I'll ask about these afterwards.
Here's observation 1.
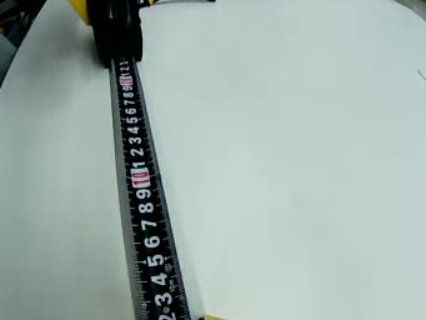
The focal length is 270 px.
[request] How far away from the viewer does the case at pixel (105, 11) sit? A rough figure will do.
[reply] 19 centimetres
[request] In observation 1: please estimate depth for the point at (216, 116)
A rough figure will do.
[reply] 20 centimetres
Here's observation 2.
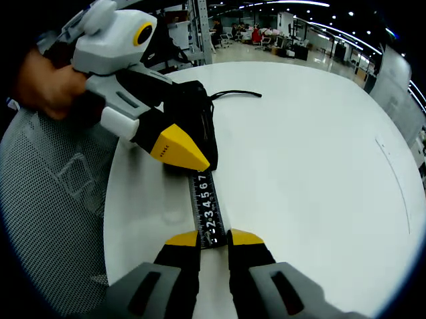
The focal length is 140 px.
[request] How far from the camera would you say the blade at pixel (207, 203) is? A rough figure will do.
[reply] 13 centimetres
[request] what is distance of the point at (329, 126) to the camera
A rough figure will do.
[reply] 20 centimetres
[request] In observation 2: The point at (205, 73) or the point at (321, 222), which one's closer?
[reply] the point at (321, 222)
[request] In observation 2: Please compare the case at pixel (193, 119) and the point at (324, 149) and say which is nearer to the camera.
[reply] the case at pixel (193, 119)
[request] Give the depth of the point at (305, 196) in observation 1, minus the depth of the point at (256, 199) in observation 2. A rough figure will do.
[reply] 3 centimetres
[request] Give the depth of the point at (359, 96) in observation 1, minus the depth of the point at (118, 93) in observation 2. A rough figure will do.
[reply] 15 centimetres
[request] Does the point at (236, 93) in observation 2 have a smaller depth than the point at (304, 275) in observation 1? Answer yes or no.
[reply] no
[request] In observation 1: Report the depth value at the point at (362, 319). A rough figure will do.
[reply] 12 centimetres
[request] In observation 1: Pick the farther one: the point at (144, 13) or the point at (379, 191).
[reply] the point at (144, 13)
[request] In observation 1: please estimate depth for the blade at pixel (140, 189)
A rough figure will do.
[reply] 15 centimetres
